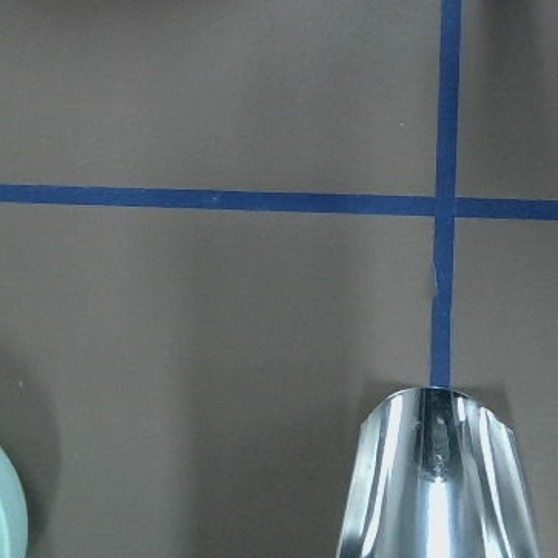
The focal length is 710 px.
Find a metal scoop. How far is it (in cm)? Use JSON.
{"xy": [436, 490], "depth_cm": 33.6}
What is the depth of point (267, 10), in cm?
38.0
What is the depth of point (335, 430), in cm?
36.3
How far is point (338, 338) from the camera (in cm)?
36.6
